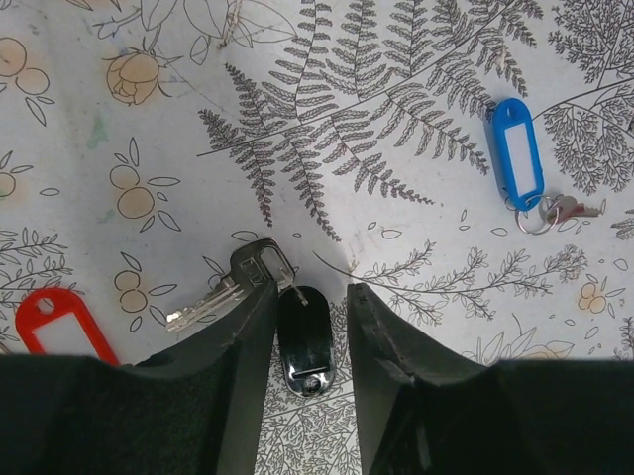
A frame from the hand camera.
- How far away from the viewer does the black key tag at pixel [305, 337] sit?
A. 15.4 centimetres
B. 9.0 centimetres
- A
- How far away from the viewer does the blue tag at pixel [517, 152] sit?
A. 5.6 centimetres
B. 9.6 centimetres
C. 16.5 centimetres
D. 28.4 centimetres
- C
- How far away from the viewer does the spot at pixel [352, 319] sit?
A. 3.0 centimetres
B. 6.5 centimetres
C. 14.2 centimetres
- C
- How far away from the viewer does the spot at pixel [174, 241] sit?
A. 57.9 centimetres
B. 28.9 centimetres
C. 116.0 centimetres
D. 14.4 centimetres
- D
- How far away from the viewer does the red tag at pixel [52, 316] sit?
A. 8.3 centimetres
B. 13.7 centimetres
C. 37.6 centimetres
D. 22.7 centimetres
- B
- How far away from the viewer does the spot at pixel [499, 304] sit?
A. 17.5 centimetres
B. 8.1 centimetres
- A
